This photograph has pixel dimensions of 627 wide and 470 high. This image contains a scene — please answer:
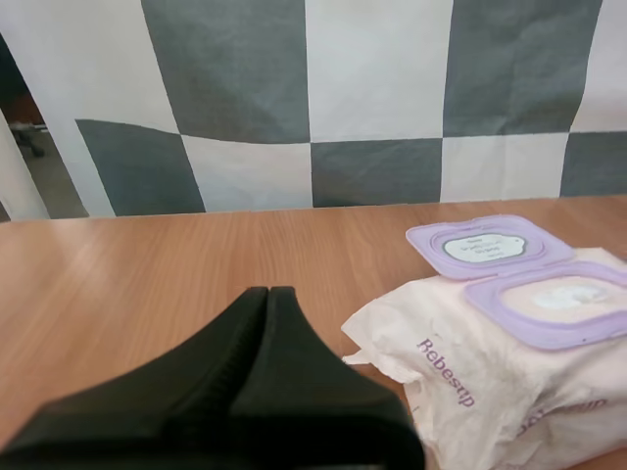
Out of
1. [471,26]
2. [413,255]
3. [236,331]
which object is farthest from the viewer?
[471,26]

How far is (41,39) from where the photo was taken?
14.87 inches

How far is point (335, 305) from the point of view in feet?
1.023

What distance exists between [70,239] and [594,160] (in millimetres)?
615

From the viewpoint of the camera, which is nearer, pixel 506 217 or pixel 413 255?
pixel 506 217

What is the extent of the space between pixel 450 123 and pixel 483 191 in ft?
0.311

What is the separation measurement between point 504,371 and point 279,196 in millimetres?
327

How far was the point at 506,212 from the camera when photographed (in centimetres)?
44.4

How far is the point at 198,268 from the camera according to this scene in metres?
0.357

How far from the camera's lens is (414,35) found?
401 millimetres

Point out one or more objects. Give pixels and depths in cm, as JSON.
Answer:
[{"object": "open lid", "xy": [488, 247], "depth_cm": 27.5}, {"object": "pack", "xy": [490, 377], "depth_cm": 18.0}]

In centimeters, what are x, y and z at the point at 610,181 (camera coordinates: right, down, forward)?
(36.6, -6.6, 47.5)

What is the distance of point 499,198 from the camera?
0.471 metres

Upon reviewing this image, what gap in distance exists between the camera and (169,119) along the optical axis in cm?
41.7

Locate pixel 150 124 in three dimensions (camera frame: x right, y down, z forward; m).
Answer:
(-0.189, -0.121, 0.421)

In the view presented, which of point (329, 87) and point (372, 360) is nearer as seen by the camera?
point (372, 360)

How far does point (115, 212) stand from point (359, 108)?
1.072ft

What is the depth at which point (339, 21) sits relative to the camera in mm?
387
